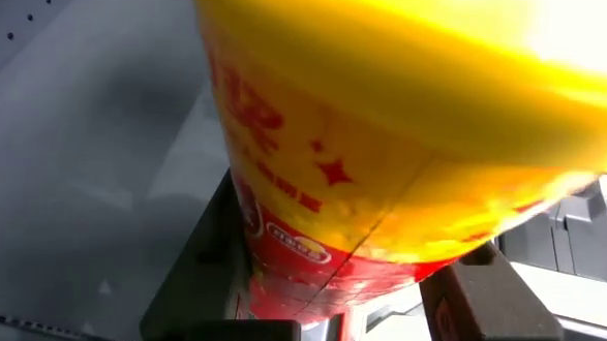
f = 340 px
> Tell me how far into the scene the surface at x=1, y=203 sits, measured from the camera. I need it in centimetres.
21.3 cm
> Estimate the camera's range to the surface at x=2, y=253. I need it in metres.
0.199 m
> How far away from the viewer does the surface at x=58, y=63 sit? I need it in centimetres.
27.6 cm
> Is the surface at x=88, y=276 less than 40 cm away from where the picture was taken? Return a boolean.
true
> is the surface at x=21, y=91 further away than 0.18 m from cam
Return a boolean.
true
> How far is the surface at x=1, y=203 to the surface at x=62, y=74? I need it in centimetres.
11.1 cm
